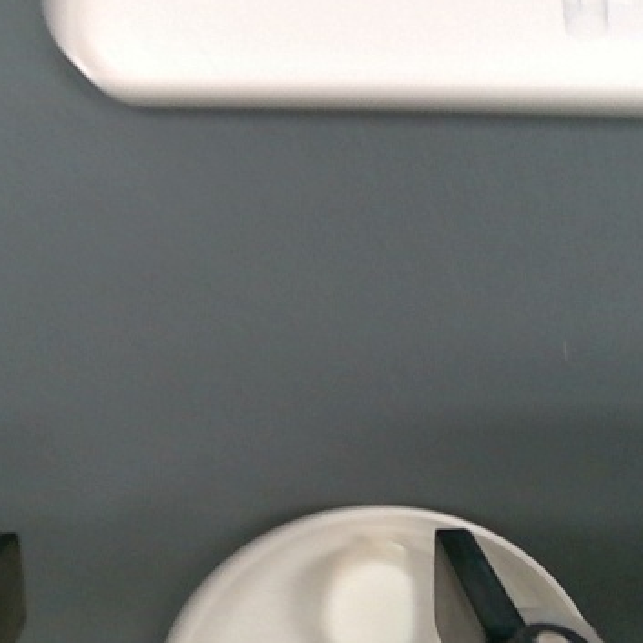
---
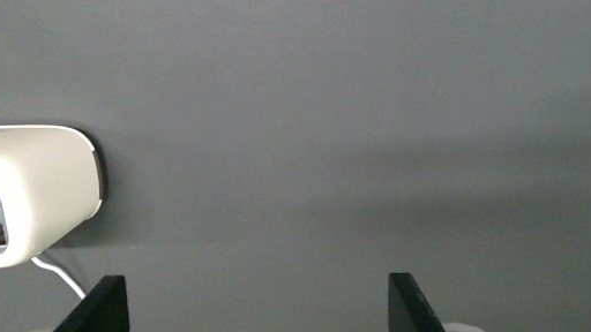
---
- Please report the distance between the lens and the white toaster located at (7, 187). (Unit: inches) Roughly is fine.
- About 18 inches
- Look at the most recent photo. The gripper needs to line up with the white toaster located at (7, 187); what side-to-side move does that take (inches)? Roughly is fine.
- Left: 11 inches
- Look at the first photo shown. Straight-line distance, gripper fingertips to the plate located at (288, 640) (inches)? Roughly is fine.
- About 7 inches
